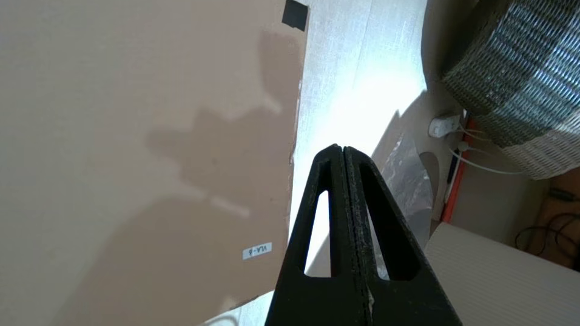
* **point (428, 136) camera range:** 94.3 centimeters.
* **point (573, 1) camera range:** 71.3 centimeters.
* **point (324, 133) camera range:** 59.6 centimeters.
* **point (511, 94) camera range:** 78.2 centimeters.
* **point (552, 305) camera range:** 92.4 centimeters.
